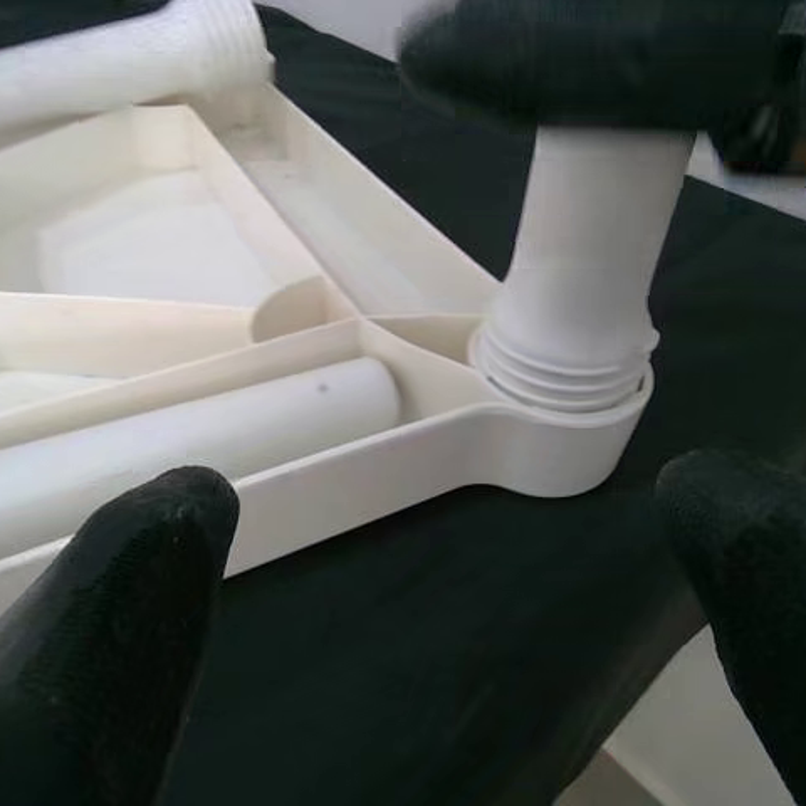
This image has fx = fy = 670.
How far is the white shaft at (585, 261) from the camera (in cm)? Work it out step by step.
Actual span ≈ 3.4 cm
Edge pixels: (518, 241), (650, 281)
Apparent span = √((650 − 518)² + (281 − 241)²) = 138 px
Depth = focal length × actual span ÷ apparent span = 670 × 3.4 ÷ 138 = 16.5 cm
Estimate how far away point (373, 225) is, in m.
0.292
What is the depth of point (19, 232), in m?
0.283
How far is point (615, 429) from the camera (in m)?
0.185
